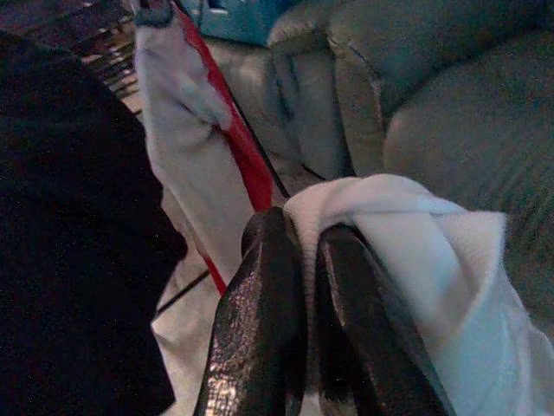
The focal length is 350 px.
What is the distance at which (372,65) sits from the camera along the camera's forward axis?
2.050 feet

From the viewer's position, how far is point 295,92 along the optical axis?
916 mm

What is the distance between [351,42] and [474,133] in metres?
0.28

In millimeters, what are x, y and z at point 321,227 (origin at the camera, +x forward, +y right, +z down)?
(81, 10, 4)

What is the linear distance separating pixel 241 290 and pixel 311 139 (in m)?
0.96

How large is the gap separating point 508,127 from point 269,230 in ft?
1.94

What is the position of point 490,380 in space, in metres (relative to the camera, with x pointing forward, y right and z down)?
(0.075, 0.046, 0.037)

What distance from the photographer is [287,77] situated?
89.2cm

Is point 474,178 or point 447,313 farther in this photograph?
point 474,178

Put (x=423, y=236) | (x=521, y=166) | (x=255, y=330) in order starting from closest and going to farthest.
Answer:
(x=255, y=330), (x=423, y=236), (x=521, y=166)

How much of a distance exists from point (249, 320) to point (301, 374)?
0.049 feet

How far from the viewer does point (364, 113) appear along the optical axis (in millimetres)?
723

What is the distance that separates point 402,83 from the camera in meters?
0.63

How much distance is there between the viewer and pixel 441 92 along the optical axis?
61.7 centimetres

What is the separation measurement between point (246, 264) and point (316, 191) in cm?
3.4

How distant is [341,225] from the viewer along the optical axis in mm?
82

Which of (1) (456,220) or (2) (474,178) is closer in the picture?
(1) (456,220)

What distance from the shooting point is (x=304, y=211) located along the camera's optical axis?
86mm

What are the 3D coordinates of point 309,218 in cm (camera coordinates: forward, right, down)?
(8.3, 0.7, 0.2)

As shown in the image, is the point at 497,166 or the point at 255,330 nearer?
the point at 255,330

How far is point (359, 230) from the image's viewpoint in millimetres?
83

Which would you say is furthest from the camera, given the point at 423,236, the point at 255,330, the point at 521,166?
the point at 521,166
